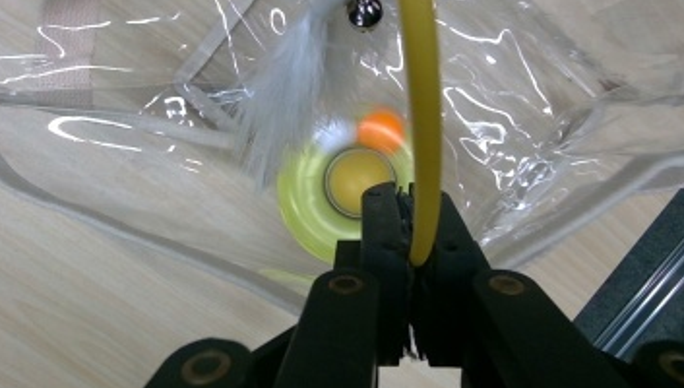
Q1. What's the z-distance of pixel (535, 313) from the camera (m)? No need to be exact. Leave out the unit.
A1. 0.07

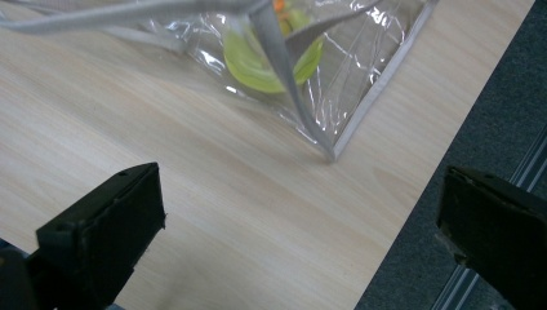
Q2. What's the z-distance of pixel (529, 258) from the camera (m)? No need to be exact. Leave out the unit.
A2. 0.06

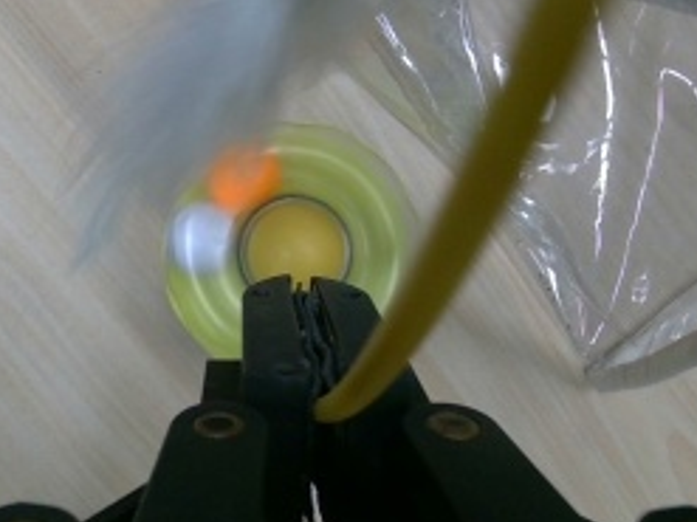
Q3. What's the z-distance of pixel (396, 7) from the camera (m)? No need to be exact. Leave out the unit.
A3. 0.26

